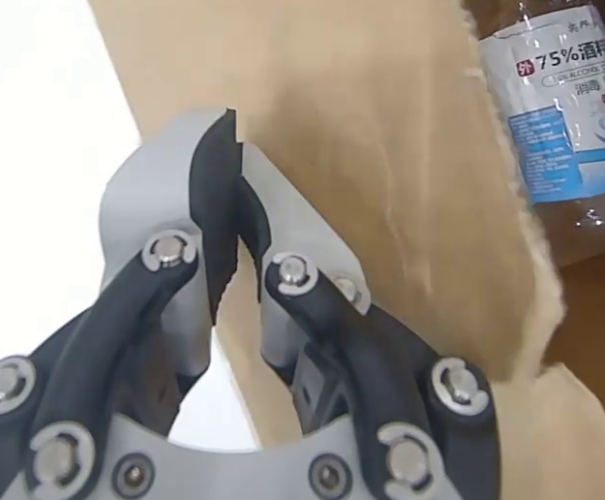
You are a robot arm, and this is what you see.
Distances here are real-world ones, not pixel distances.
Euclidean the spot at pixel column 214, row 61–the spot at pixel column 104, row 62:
21.6 cm.
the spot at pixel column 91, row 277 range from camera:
34.8 cm.
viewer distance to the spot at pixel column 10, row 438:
7.1 cm.
